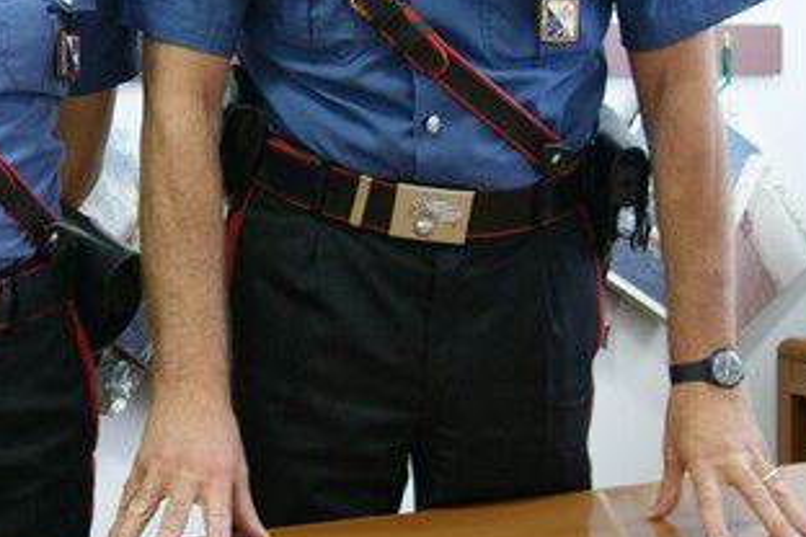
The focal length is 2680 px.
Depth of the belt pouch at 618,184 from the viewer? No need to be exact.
approximately 8 feet
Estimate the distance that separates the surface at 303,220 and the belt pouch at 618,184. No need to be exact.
approximately 1 foot
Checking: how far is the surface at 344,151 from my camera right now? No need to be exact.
approximately 8 feet
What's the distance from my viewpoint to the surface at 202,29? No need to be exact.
approximately 8 feet
